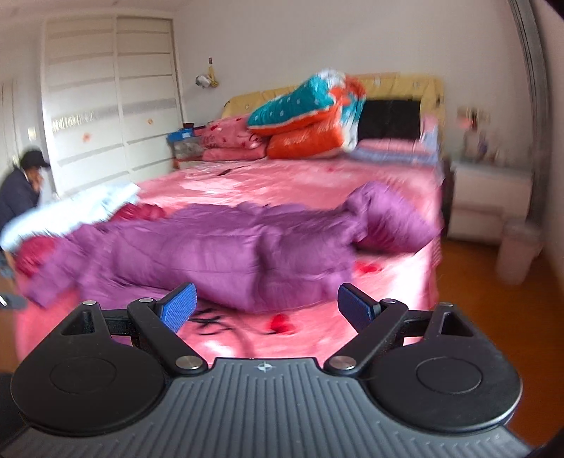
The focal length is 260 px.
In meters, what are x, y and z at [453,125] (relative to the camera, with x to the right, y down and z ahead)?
(1.070, -0.642, 1.208)

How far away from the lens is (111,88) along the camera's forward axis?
1902mm

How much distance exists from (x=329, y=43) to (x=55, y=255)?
6.461ft

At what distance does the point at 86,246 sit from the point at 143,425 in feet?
2.249

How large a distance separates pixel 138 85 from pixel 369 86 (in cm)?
220.5

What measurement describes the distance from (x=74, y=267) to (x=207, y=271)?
0.392 m

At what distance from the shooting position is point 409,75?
1254mm

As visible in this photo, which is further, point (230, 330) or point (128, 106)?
point (128, 106)

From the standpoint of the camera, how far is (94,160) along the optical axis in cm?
196.8

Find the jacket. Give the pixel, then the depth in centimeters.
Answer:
(219,254), 38.3 centimeters

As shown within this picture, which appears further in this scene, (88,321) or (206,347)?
(206,347)

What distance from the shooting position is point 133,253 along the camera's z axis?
426 millimetres

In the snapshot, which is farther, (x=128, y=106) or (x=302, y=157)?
(x=128, y=106)

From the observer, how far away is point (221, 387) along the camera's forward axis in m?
0.052

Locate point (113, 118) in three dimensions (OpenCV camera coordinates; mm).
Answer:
(-1584, -1112, 2008)

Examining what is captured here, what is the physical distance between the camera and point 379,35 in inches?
48.87

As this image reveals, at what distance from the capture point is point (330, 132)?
128.6 centimetres

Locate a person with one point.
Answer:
(21, 187)

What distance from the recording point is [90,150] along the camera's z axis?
6.267 ft
